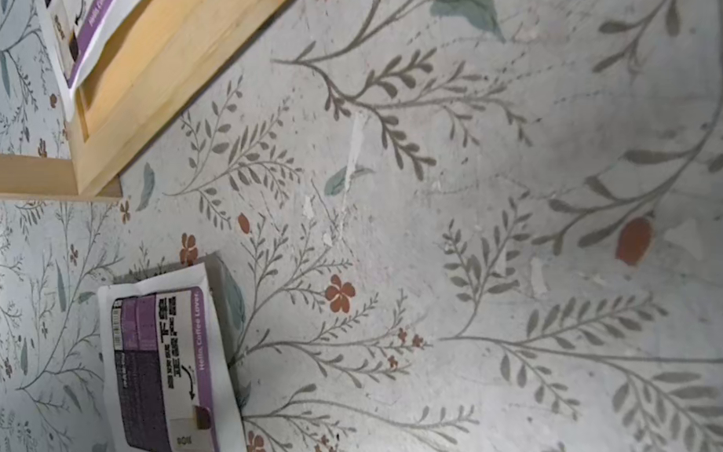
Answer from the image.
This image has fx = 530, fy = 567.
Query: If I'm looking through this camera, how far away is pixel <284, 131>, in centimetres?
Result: The depth is 21.8 cm.
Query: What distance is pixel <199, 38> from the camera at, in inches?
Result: About 8.5 in from the camera.
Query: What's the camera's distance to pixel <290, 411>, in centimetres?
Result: That's 21.4 cm.
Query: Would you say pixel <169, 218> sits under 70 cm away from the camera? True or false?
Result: True.
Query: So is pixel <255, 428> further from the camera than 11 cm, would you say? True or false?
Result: True.
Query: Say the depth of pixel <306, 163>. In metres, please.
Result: About 0.209 m.
